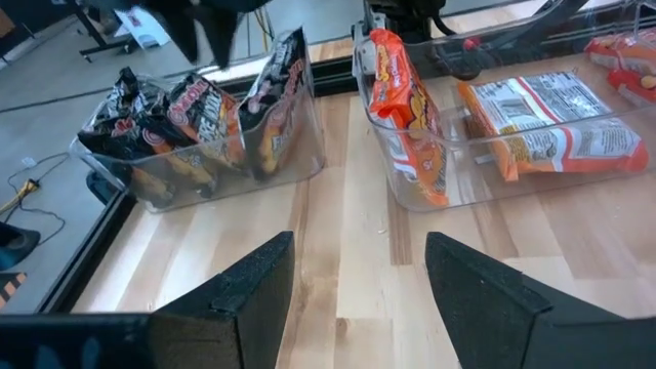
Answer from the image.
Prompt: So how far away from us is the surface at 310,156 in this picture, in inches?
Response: 15.0 in.

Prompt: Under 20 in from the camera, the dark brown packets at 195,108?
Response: Yes.

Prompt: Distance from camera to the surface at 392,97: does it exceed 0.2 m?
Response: Yes.

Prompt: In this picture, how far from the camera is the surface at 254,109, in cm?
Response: 31.2 cm.

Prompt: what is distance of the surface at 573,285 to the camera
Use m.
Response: 0.232 m.

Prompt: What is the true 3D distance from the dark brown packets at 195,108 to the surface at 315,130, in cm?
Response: 13.8 cm.

